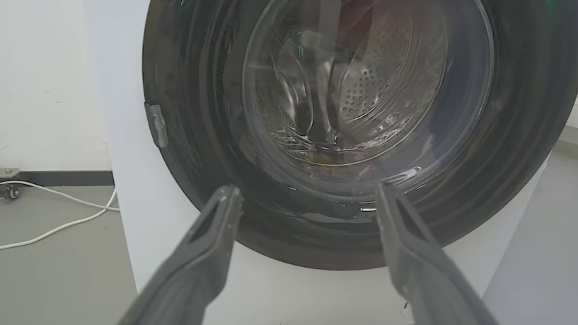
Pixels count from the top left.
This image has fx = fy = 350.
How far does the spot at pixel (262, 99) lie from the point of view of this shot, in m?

0.433 meters

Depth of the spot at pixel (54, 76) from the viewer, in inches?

38.5 inches

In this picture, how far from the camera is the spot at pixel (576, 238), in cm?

93.2 centimeters

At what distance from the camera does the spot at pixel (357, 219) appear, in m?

0.478 meters

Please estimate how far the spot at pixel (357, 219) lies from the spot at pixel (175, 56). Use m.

0.303 meters

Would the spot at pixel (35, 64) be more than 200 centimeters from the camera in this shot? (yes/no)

No

